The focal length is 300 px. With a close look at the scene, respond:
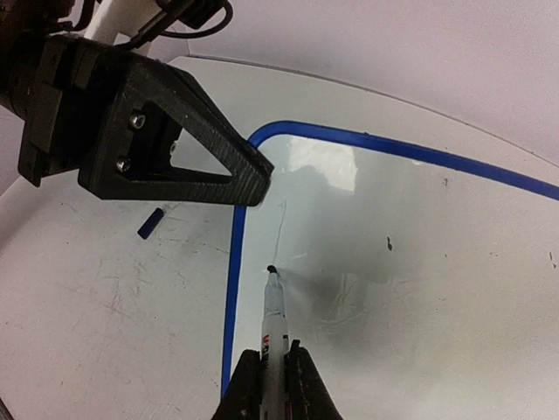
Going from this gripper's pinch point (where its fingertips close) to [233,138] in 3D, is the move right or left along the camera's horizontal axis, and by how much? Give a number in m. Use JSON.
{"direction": "left", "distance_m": 0.019}

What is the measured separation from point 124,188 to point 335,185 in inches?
3.67

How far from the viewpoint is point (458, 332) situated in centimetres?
13.0

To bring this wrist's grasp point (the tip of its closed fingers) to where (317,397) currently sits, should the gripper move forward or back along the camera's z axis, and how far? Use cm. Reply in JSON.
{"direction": "back", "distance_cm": 2.9}

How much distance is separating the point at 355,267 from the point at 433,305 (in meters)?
0.05

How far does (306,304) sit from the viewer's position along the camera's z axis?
0.14 m

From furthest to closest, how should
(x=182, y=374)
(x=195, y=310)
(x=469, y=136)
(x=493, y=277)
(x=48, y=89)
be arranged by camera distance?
(x=469, y=136), (x=195, y=310), (x=182, y=374), (x=493, y=277), (x=48, y=89)

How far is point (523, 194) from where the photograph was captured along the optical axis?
101mm

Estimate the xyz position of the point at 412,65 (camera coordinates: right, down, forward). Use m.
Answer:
(0.259, -0.270, 0.474)

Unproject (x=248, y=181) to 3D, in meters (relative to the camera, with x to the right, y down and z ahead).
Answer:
(-0.011, -0.012, 0.128)

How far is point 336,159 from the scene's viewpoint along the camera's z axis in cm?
12.1

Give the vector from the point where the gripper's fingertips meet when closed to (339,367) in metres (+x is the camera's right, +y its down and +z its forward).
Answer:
(0.035, 0.037, 0.058)

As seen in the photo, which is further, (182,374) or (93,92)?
(182,374)

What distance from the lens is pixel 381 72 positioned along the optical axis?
520 mm

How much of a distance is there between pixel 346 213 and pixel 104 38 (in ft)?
0.45

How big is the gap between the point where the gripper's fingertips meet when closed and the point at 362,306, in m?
0.06

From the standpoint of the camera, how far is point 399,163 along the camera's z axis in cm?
11.4

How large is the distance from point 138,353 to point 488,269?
0.28m

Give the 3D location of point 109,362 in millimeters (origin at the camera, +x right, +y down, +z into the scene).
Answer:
(-157, 146, 235)

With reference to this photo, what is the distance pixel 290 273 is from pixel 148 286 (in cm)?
20.9

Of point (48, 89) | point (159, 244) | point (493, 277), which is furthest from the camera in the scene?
point (159, 244)

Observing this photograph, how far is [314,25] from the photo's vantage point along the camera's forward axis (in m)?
0.51

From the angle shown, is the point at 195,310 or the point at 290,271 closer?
the point at 290,271

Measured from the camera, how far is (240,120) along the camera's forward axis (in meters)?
0.47

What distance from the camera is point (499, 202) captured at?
10.7 cm

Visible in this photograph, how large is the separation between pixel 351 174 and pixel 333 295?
0.191 feet

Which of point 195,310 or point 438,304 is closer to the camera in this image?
point 438,304
